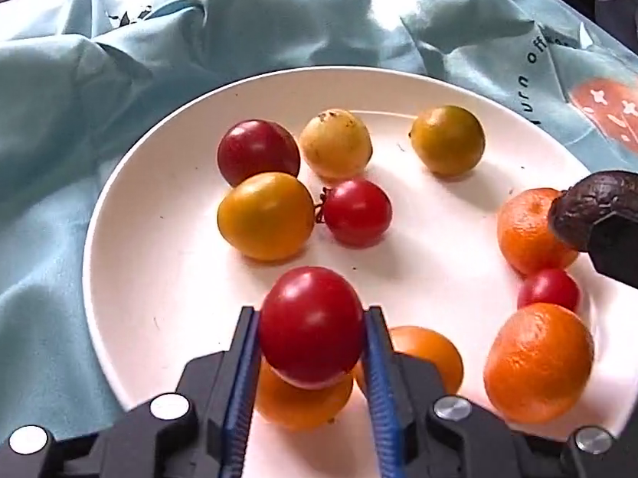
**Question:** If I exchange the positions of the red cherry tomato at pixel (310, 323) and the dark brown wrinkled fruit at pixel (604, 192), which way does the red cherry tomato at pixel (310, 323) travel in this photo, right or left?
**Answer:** Right.

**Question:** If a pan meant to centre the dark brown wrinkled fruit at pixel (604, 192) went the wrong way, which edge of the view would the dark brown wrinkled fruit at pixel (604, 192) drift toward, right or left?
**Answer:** Right.

